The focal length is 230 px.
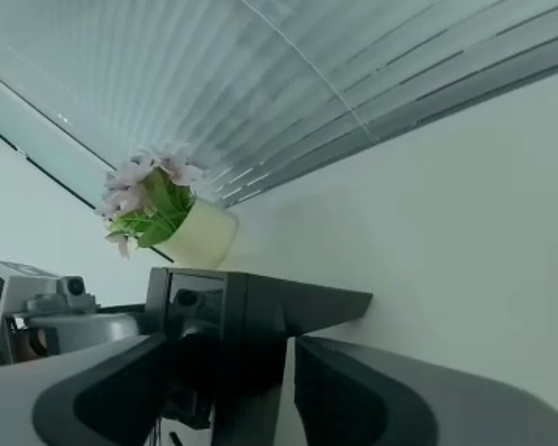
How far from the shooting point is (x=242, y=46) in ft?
0.715

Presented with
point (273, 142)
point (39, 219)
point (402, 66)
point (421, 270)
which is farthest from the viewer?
point (39, 219)

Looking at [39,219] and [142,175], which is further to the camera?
[39,219]

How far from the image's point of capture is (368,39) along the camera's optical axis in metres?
0.183

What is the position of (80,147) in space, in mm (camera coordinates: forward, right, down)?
(461, -510, -202)

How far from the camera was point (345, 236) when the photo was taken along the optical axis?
247mm

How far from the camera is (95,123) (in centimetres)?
39.5

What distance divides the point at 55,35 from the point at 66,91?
0.142 m

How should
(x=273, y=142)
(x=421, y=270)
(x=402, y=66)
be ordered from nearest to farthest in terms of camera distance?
(x=421, y=270) → (x=402, y=66) → (x=273, y=142)

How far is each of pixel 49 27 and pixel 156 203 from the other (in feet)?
1.210

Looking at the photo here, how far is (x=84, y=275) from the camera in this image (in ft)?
3.623

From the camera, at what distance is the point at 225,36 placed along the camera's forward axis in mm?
211

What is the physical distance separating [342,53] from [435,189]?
0.150 m

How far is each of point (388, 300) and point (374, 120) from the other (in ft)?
0.620

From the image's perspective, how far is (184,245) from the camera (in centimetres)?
31.9

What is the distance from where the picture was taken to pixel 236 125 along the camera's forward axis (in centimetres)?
32.1

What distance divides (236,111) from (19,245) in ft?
5.141

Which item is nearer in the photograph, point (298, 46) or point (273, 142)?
point (298, 46)

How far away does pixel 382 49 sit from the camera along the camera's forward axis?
7.32 inches

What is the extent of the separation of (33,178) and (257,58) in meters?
1.619

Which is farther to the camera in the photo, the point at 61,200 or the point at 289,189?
the point at 61,200

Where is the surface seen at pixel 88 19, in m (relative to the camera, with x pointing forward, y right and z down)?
(0.193, -0.248, -0.290)

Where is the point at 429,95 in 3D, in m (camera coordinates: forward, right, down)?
(0.207, 0.154, -0.121)
